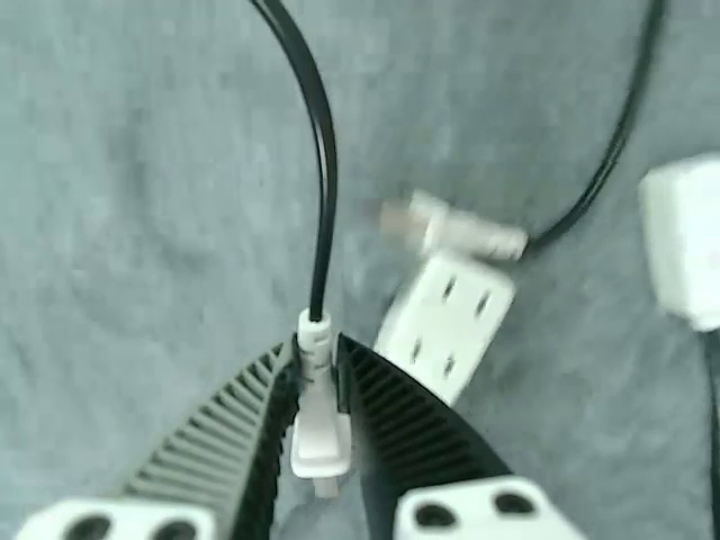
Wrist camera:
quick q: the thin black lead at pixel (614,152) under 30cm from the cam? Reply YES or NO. YES
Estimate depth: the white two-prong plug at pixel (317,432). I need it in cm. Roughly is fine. Close to 13cm.
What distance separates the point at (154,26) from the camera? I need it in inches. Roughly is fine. Depth: 6in.
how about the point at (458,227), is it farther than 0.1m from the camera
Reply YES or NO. YES
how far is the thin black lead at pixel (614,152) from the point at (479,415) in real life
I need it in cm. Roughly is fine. Best guess: 10cm.
